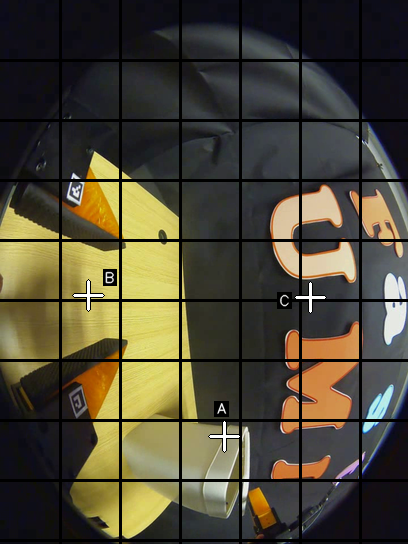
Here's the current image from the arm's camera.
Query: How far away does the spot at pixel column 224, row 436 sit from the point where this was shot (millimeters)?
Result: about 246mm
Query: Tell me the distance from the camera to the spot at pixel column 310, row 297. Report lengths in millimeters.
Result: about 416mm
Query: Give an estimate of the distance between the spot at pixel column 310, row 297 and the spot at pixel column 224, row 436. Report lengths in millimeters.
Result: about 423mm
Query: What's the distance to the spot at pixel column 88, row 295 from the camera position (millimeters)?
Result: about 281mm
